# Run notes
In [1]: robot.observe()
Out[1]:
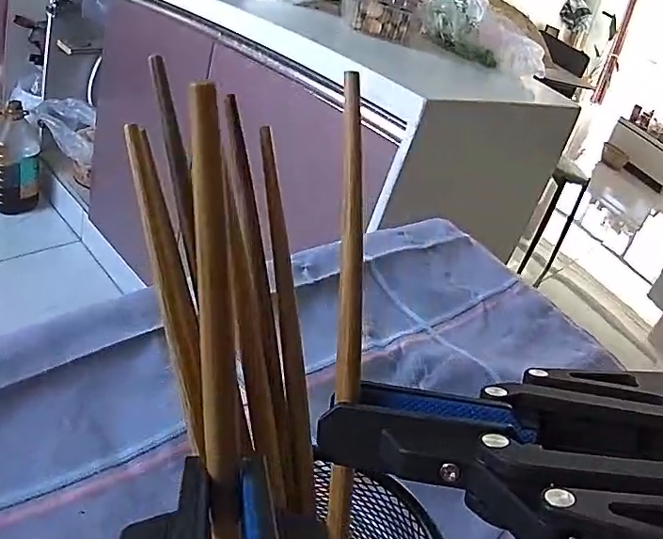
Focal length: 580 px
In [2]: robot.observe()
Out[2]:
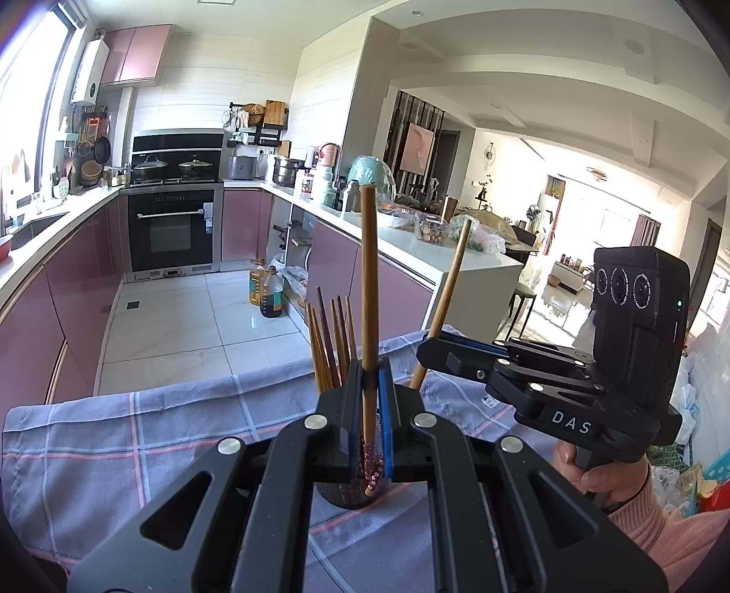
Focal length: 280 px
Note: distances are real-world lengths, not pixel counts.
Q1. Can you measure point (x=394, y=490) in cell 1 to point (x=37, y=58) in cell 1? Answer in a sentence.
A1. The distance is about 170.9 cm.

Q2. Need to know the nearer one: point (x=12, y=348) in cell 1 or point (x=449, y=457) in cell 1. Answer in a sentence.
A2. The nearer one is point (x=449, y=457) in cell 1.

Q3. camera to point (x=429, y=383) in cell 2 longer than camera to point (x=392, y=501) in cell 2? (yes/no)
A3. Yes.

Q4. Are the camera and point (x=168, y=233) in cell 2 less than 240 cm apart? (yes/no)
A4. Yes.

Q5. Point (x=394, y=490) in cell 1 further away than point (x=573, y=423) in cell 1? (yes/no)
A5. Yes.

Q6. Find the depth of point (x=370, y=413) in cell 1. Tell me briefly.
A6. 15.1 cm, roughly.

